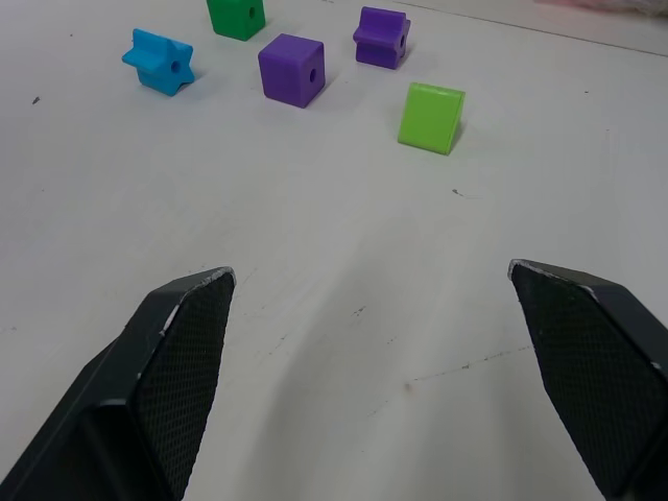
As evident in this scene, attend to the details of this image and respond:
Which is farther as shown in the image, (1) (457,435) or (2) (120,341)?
(1) (457,435)

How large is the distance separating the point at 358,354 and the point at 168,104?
0.195m

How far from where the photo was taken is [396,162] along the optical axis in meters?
0.220

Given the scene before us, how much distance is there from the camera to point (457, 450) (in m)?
0.129

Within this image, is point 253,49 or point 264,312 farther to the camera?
point 253,49

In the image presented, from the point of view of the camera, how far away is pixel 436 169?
0.215 meters

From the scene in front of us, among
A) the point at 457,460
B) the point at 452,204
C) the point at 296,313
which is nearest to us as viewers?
the point at 457,460

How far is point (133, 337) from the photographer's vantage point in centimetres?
6.4

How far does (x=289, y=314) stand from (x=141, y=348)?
0.100 metres

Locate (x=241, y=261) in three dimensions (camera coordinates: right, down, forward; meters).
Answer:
(-0.040, 0.006, 0.178)

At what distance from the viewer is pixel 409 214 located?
0.195 meters

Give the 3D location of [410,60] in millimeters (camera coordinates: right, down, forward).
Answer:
(55, -133, 288)

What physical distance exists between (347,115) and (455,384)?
17.0 cm

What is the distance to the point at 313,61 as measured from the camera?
23.6cm

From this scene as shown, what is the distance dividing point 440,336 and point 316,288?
0.052 m

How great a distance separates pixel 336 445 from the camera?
0.132m

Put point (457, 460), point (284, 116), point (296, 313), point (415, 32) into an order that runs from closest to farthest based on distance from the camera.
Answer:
1. point (457, 460)
2. point (296, 313)
3. point (284, 116)
4. point (415, 32)

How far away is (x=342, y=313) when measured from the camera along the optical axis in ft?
0.531

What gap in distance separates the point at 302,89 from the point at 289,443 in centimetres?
18.6

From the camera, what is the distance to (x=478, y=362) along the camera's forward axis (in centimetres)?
14.7

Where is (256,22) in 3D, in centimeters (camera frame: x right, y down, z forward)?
(-5.7, -16.5, 29.8)

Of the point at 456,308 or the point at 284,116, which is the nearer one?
the point at 456,308

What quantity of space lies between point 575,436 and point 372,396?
74mm
